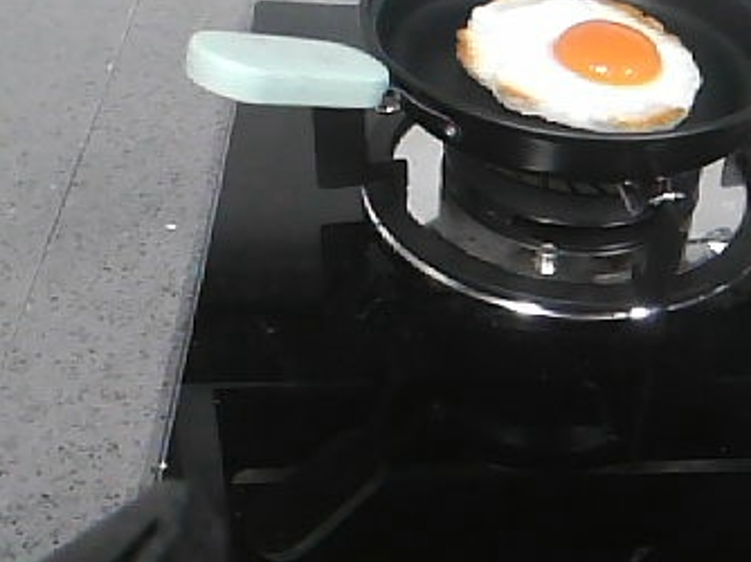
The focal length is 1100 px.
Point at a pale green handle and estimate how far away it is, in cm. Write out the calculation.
Position in the image: (268, 70)
Endpoints: (188, 62), (387, 82)
Size in pixels = √((387 − 188)² + (82 − 62)²) = 200 px
Actual size ≈ 6.1 cm
Depth = focal length × actual size / size in pixels = 1100 × 6.1 / 200 = 33.5 cm
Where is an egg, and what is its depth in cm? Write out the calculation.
Position in the image: (572, 59)
Endpoints: (465, 25), (693, 95)
Size in pixels = √((693 − 465)² + (95 − 25)²) = 239 px
Actual size ≈ 9.5 cm
Depth = focal length × actual size / size in pixels = 1100 × 9.5 / 239 = 43.7 cm
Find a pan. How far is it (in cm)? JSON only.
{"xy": [743, 41], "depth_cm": 43.7}
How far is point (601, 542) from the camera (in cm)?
33.9
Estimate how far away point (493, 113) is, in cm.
36.0
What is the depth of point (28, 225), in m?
0.436
